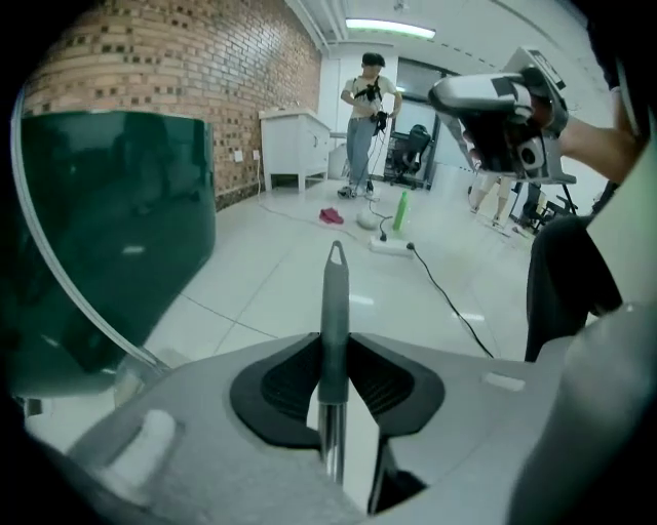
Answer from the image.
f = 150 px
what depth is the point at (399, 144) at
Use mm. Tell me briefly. Maybe 2426 mm.
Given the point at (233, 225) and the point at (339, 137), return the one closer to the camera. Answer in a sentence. The closer one is the point at (233, 225).
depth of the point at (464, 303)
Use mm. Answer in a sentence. It's about 460 mm away.
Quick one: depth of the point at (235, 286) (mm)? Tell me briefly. 471 mm from the camera.
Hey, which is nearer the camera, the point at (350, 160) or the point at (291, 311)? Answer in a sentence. That's the point at (291, 311).
